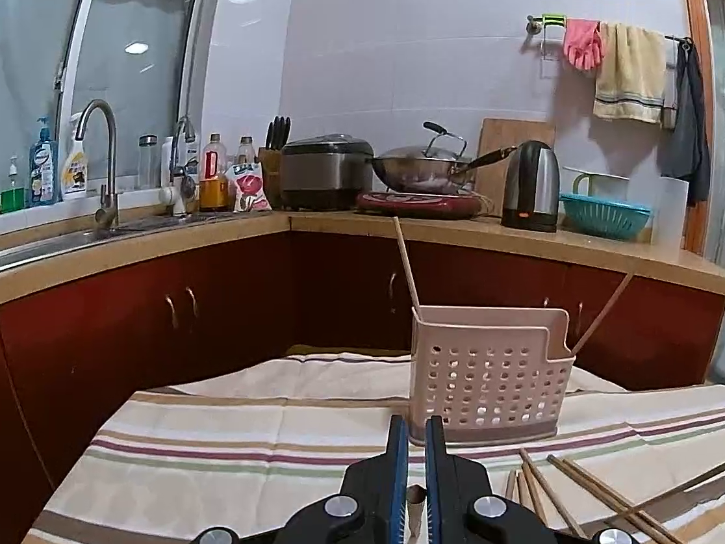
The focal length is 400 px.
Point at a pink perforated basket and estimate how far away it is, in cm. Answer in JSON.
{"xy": [488, 385], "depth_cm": 41.4}
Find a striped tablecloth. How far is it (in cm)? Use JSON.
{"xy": [209, 470], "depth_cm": 35.6}
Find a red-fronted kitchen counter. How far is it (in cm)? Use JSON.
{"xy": [547, 239], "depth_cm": 80.9}
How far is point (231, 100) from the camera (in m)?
1.28
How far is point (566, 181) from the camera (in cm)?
108.5
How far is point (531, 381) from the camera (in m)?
0.42
